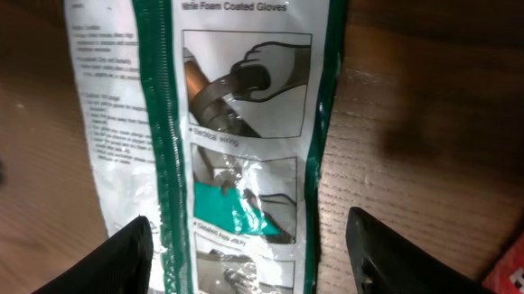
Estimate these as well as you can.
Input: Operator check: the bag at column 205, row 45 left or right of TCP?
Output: left
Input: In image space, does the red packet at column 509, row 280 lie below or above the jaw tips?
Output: below
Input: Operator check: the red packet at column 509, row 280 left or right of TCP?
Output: right
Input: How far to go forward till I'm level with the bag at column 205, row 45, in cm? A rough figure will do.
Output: 4cm
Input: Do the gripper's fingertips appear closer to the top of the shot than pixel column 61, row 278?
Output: yes
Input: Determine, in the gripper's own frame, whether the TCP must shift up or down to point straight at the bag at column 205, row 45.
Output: up
